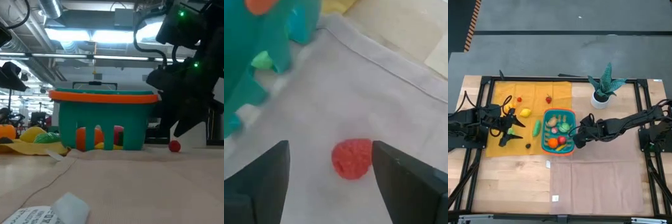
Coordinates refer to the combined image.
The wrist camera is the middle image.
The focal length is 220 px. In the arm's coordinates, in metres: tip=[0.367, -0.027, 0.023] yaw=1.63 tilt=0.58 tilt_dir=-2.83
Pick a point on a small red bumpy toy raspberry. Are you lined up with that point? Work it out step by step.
Small red bumpy toy raspberry: at (352, 158)
Spot straight below the gripper: (339, 153)
Error right in the picture ~ 0.009 m
Error up in the picture ~ -0.003 m
Picture right, in the arm's axes = (cos(yaw), sin(yaw)) = (cos(1.63), sin(1.63)) = (-0.059, 0.998)
Picture up, in the arm's axes = (-sin(yaw), cos(yaw)) = (-0.998, -0.059)
Move = error right * picture right + error up * picture up = 0.009 * (-0.059, 0.998) + (-0.003) * (-0.998, -0.059) = (0.002, 0.009) m
Goal = tip + move = (0.367, -0.027) + (0.002, 0.009) = (0.369, -0.018) m
Length of the move = sqrt(0.002**2 + 0.009**2) = 0.009 m
Lined up (within 0.02 m)? 0.009 < 0.02, so yes
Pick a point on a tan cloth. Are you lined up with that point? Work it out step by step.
Tan cloth: at (408, 96)
Spot straight below the gripper: (339, 153)
Error right in the picture ~ 0.046 m
Error up in the picture ~ 0.037 m
Picture right, in the arm's axes = (cos(yaw), sin(yaw)) = (cos(1.63), sin(1.63)) = (-0.059, 0.998)
Picture up, in the arm's axes = (-sin(yaw), cos(yaw)) = (-0.998, -0.059)
Move = error right * picture right + error up * picture up = 0.046 * (-0.059, 0.998) + 0.037 * (-0.998, -0.059) = (-0.040, 0.044) m
Goal = tip + move = (0.367, -0.027) + (-0.040, 0.044) = (0.327, 0.017) m
Length of the move = sqrt((-0.040)**2 + 0.044**2) = 0.059 m
Lined up (within 0.02 m)? 0.059 >= 0.02, so no
